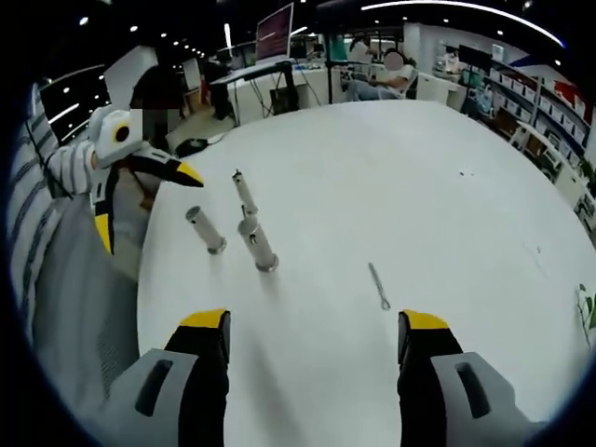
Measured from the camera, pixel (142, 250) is 24 cm away.
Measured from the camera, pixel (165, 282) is 20 cm away.
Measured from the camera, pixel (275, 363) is 14 cm away.
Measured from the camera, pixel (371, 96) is 164 cm away.
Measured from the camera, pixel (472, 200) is 24 cm away.
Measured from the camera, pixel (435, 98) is 206 cm away.
